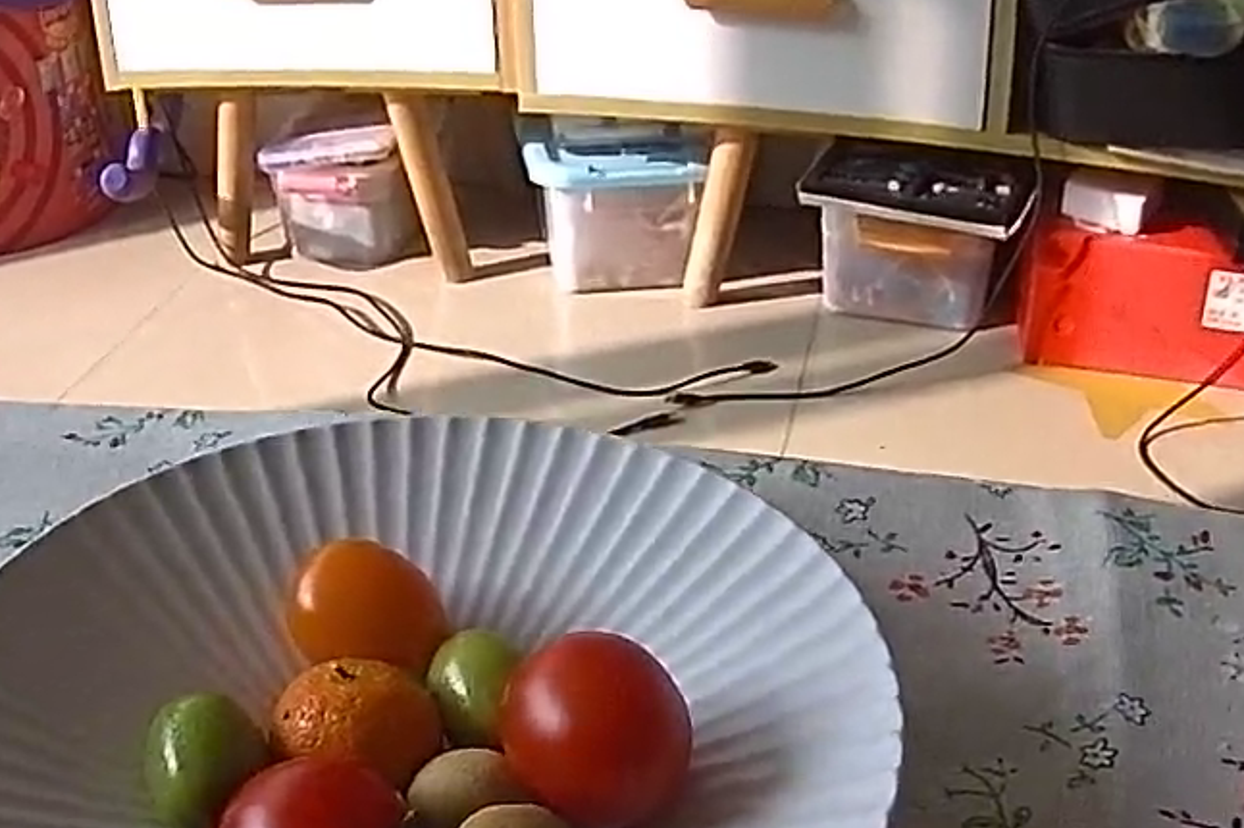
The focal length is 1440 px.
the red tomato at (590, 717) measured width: 35 millimeters
